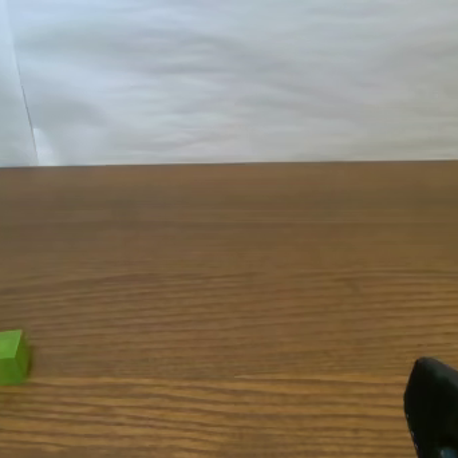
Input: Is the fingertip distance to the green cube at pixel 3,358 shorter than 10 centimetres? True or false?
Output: false
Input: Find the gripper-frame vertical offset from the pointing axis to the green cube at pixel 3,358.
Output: 13.2 centimetres down
